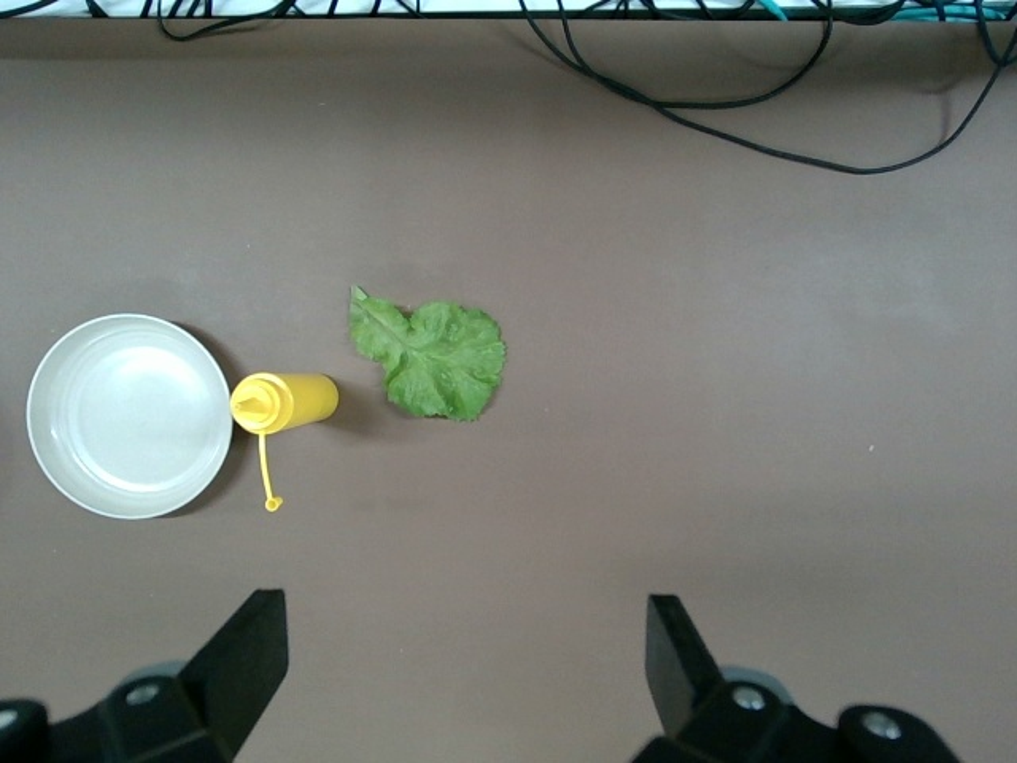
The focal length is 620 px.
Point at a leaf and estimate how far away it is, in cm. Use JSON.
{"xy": [439, 353], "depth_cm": 59.8}
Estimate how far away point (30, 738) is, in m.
0.097
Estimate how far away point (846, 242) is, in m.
0.605
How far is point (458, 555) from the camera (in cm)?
61.3
